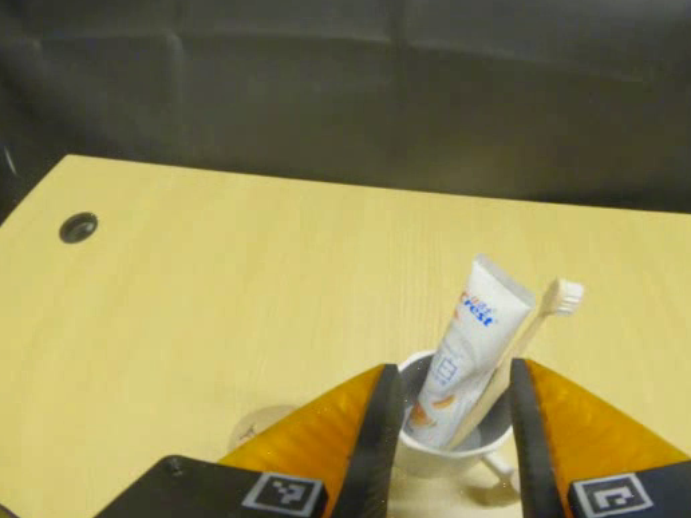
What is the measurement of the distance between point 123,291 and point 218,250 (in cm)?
12.9

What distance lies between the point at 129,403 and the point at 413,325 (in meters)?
0.298

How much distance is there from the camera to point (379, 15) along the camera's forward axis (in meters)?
0.450

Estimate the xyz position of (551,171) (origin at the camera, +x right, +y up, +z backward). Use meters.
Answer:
(0.303, 0.142, -0.569)

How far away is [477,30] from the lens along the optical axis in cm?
43.7

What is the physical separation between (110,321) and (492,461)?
39.0 cm

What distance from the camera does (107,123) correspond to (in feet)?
2.144

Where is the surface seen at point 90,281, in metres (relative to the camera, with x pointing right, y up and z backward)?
(-0.309, -0.046, -0.450)

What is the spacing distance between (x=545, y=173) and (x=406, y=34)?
0.311 m

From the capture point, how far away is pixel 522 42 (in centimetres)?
43.4

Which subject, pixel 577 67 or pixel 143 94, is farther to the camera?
pixel 143 94

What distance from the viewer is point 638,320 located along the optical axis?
0.390m

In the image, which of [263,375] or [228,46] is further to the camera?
[228,46]

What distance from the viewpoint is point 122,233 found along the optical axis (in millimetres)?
506

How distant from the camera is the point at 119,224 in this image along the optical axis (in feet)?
1.693

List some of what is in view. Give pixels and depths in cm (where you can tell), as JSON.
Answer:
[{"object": "toothbrush", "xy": [532, 331]}, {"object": "round coaster", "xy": [259, 424]}, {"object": "white cup", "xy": [450, 447]}, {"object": "wooden desktop", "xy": [157, 325], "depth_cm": 41.7}, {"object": "toothpaste tube", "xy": [469, 346]}]

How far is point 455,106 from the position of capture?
1.715ft

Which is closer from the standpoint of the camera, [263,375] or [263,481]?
[263,481]
